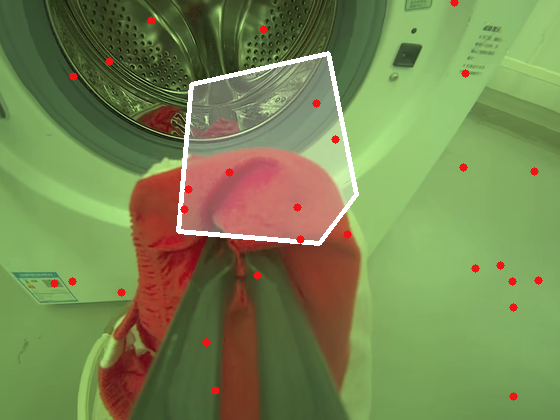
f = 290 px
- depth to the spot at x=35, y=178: 29.8 centimeters
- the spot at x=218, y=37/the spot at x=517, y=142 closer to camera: the spot at x=218, y=37
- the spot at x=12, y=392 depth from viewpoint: 40.7 centimeters
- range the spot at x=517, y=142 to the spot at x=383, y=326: 120.6 centimeters
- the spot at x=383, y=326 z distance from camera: 61.3 centimeters
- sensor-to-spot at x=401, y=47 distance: 28.8 centimeters
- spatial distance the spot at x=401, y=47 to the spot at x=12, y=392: 72.9 centimeters
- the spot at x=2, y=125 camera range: 25.5 centimeters
